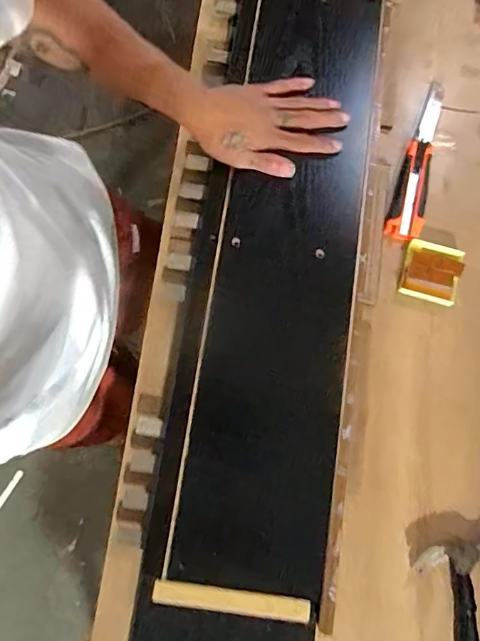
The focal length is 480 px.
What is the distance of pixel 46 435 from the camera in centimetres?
58.7

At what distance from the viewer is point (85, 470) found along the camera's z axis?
147.4 centimetres

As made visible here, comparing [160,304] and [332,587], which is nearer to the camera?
[332,587]

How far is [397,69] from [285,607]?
2.100ft

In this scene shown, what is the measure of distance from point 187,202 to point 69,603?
1.266 metres

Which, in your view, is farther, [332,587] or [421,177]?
[421,177]

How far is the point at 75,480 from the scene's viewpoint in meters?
1.465

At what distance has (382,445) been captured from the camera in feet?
1.752

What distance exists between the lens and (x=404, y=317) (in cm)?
55.1

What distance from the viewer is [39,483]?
1.452m

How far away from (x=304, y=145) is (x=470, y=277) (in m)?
0.248

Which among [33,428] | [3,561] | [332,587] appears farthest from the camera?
[3,561]

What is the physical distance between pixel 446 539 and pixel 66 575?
1223mm

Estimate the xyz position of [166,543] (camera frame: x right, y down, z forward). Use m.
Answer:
(-0.072, 0.222, 0.493)

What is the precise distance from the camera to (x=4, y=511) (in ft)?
4.633

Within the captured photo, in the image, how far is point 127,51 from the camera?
450 mm

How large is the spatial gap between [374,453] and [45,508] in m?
1.212

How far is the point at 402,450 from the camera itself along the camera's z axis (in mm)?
530

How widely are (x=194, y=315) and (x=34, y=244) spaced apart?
189 mm

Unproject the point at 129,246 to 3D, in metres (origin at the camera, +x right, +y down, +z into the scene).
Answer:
(-0.157, -0.108, 0.696)

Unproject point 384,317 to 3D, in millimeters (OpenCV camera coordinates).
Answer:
(170, -4, 553)

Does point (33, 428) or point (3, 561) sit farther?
point (3, 561)

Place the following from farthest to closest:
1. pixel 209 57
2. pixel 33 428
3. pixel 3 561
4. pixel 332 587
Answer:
1. pixel 3 561
2. pixel 209 57
3. pixel 33 428
4. pixel 332 587
